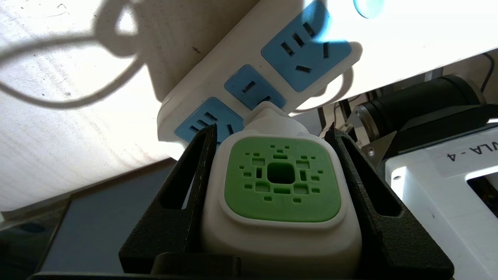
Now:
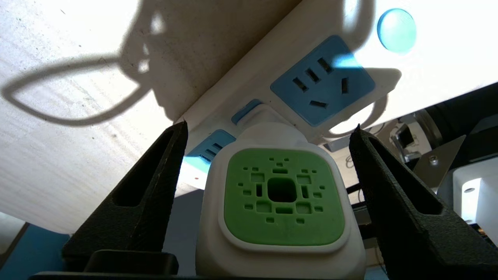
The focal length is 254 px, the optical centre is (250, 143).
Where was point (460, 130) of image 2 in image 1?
[393, 126]
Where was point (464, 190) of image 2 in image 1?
[393, 178]
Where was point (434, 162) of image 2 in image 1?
[371, 153]
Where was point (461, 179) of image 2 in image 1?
[391, 168]
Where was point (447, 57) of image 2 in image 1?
[376, 46]
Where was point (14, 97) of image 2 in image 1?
out of view
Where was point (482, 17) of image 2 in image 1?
[400, 14]
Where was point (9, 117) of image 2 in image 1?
out of view
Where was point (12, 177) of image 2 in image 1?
out of view
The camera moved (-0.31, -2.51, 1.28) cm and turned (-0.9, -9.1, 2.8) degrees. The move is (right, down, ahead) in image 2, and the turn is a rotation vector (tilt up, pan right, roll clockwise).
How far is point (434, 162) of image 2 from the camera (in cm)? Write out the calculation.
In image 1: (371, 153)
Lens distortion: small
With the camera's turn undone = (371, 153) rotated by (0.9, 9.1, -2.8) degrees = (425, 142)
Disparity in y = 142 - 162 = -20 px
Pixels from centre = 142 - 143 = -1 px
Depth = (focal length · move down - pixels from centre · move ahead) / disparity = (254 · (-2.51) - (-1) · 1.28) / (-20) = (-637.54 - (-1.28)) / (-20) = -636.26 / (-20) = 31.8 cm
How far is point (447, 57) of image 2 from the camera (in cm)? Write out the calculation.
In image 1: (376, 46)
Lens distortion: small
With the camera's turn undone = (376, 46) rotated by (0.9, 9.1, -2.8) degrees = (426, 24)
Disparity in y = 24 - 57 = -33 px
Pixels from centre = 24 - 143 = -119 px
Depth = (focal length · move down - pixels from centre · move ahead) / disparity = (254 · (-2.51) - (-119) · 1.28) / (-33) = (-637.54 - (-152.32)) / (-33) = -485.22 / (-33) = 14.7 cm
